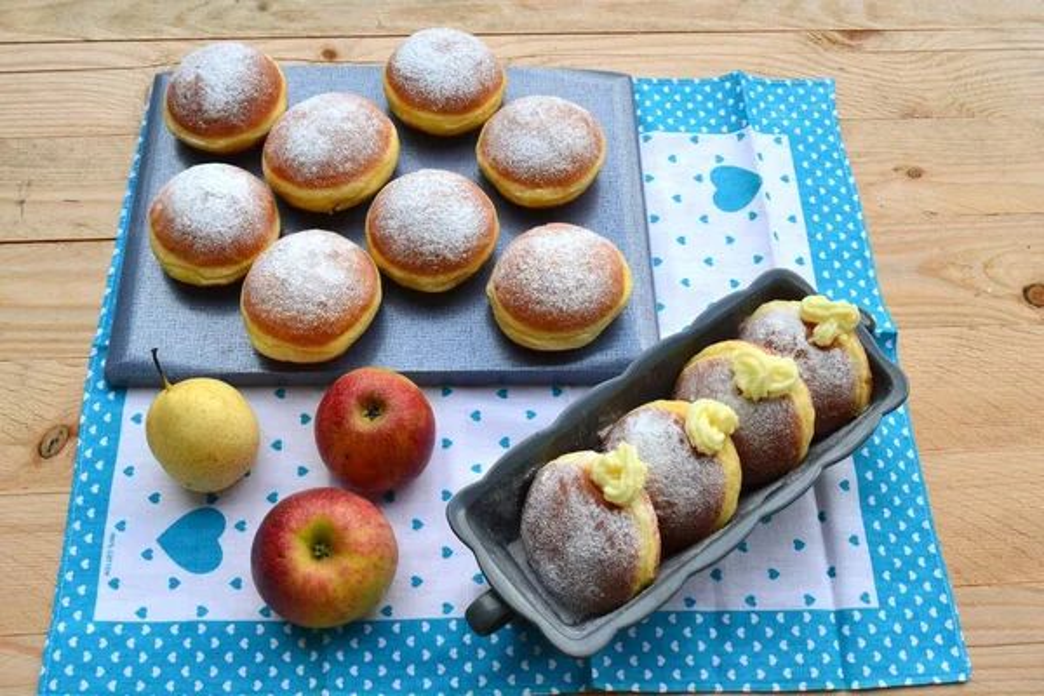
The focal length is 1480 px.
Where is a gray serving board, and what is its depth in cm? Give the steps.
Location: (402, 312)
Endpoints: (120, 301), (642, 223)
Apparent size = sqrt((642 - 120)**2 + (301 - 223)**2) = 528 px
True size ~ 31.4 cm
Distance = focal length * true size / apparent size = 1480 * 31.4 / 528 = 88.0 cm
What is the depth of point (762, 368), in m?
0.763
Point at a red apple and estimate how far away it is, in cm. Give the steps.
Location: (324, 557)
Endpoints: (254, 578), (394, 536)
Apparent size = sqrt((394 - 254)**2 + (578 - 536)**2) = 146 px
True size ~ 7.6 cm
Distance = focal length * true size / apparent size = 1480 * 7.6 / 146 = 77.0 cm
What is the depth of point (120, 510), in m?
0.829
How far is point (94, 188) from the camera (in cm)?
95.6
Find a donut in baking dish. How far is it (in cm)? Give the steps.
Location: (592, 529)
Endpoints: (587, 451), (595, 613)
Apparent size = sqrt((595 - 587)**2 + (613 - 451)**2) = 162 px
True size ~ 8.1 cm
Distance = focal length * true size / apparent size = 1480 * 8.1 / 162 = 74.0 cm
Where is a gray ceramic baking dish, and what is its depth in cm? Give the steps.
Location: (583, 427)
Endpoints: (465, 615), (865, 329)
Apparent size = sqrt((865 - 465)**2 + (615 - 329)**2) = 492 px
True size ~ 25.6 cm
Distance = focal length * true size / apparent size = 1480 * 25.6 / 492 = 77.0 cm
